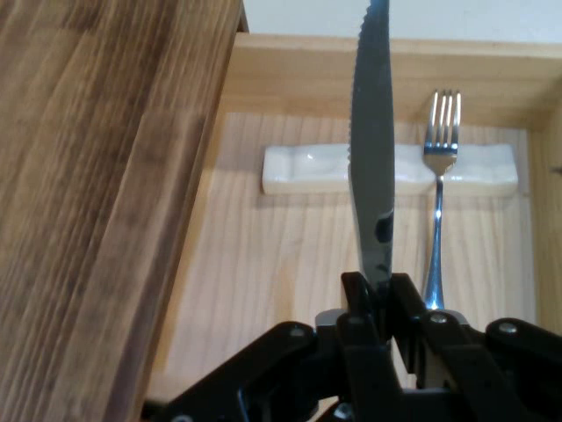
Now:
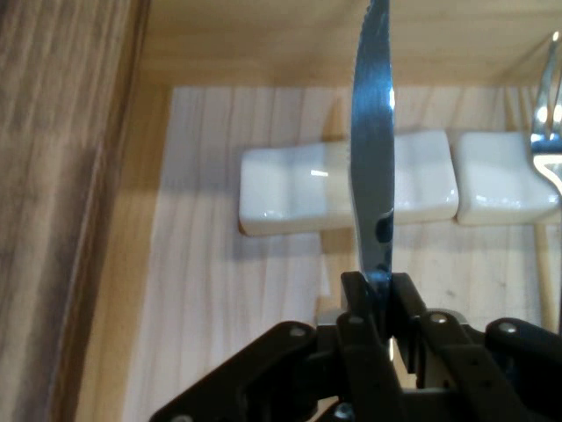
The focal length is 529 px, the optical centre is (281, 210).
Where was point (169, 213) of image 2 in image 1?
[219, 180]
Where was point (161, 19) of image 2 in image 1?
[229, 69]
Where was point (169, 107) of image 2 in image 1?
[223, 122]
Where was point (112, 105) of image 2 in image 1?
[213, 100]
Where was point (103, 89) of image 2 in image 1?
[209, 93]
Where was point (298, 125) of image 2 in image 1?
[299, 137]
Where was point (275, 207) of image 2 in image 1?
[283, 175]
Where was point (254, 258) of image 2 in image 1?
[267, 207]
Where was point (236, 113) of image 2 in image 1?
[263, 128]
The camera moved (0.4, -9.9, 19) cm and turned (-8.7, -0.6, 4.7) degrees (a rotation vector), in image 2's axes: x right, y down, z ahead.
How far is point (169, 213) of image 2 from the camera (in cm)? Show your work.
Match in image 1: (219, 180)
Lens distortion: small
Without the rotation = (219, 180) rotated by (8.7, 0.6, -4.7) degrees = (218, 103)
Disparity in y = 103 - 213 = -110 px
Pixels from centre = 103 - 210 = -107 px
Depth = (focal length * move down - pixels from centre * move ahead) / disparity = (529 * (-9.9) - (-107) * 19) / (-110) = (-5237.1 - (-2033)) / (-110) = -3204.1 / (-110) = 29.1 cm
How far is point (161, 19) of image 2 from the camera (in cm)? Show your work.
Match in image 1: (229, 69)
Lens distortion: small
Without the rotation = (229, 69) rotated by (8.7, 0.6, -4.7) degrees = (217, -16)
Disparity in x = 217 - 161 = 56 px
Pixels from centre = 217 - 281 = -64 px
Depth = (focal length * move right - pixels from centre * move ahead) / disparity = (529 * 0.4 - (-64) * 19) / 56 = (211.6 - (-1216)) / 56 = 1427.6 / 56 = 25.5 cm
